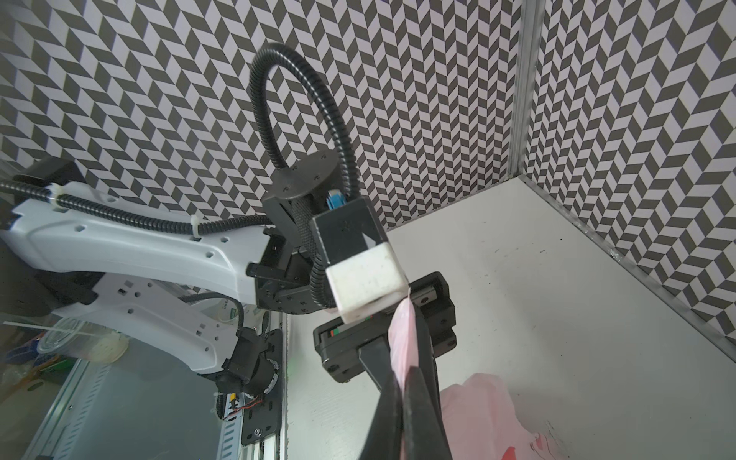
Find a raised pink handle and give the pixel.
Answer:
[401, 338]

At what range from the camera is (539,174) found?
2.206 feet

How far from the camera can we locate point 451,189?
0.772 m

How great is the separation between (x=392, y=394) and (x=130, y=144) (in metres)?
0.661

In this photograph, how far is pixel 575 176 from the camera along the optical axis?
56.9 centimetres

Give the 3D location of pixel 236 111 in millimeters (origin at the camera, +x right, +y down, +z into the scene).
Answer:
(-298, -231, 490)

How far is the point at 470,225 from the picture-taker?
2.204 ft

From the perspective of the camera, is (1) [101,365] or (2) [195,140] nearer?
(2) [195,140]

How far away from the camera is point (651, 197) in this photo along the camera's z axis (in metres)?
0.435

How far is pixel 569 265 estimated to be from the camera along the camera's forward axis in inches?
21.11

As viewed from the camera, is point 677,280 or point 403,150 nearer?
point 677,280

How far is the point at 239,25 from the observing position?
0.418m

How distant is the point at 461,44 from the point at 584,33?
21.3 centimetres

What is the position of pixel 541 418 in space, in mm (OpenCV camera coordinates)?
(223, 251, 386)

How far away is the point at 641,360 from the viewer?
15.87 inches

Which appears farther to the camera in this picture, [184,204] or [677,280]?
[184,204]

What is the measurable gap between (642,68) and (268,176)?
69.5 centimetres

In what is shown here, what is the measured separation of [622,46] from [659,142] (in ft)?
0.501
